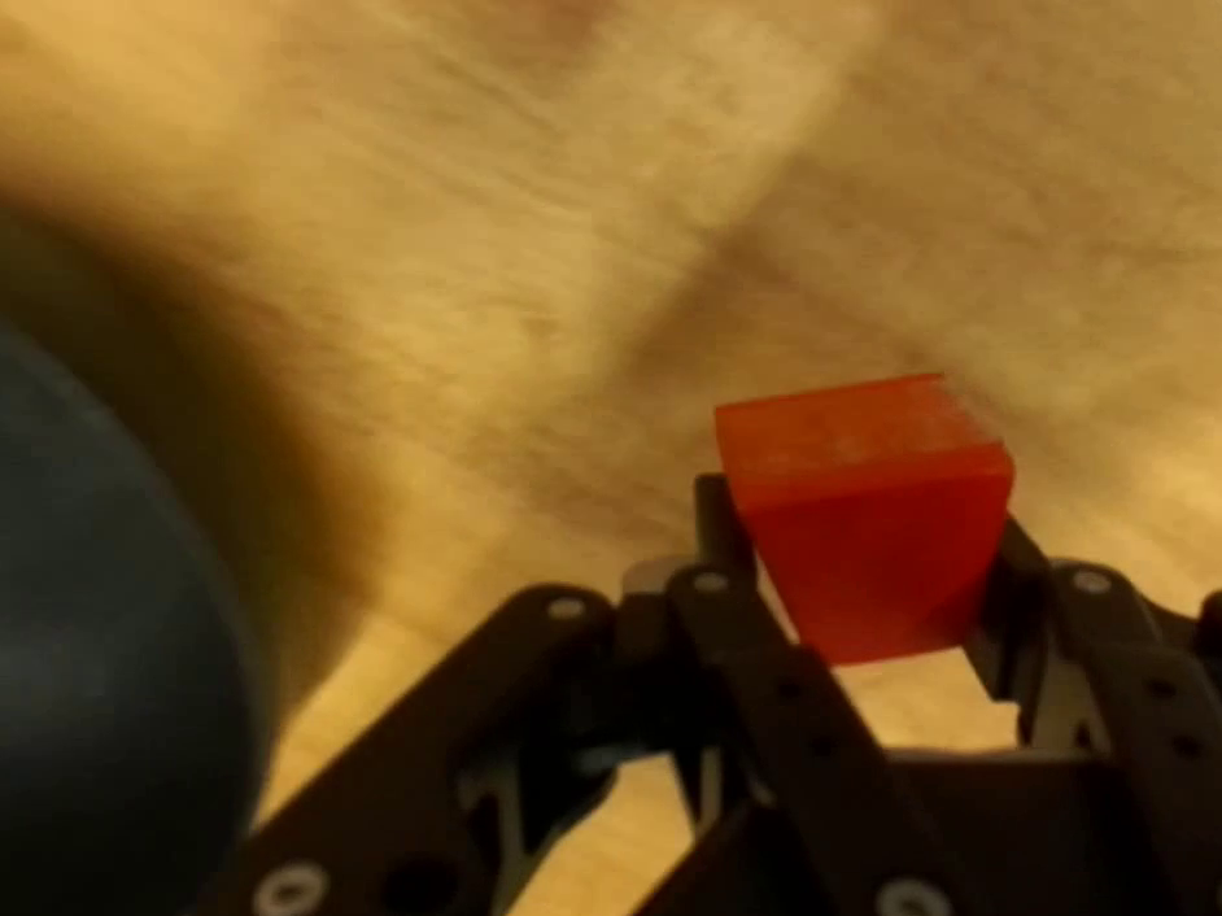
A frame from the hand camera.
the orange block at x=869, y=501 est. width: 3.7 cm
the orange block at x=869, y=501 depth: 13.6 cm
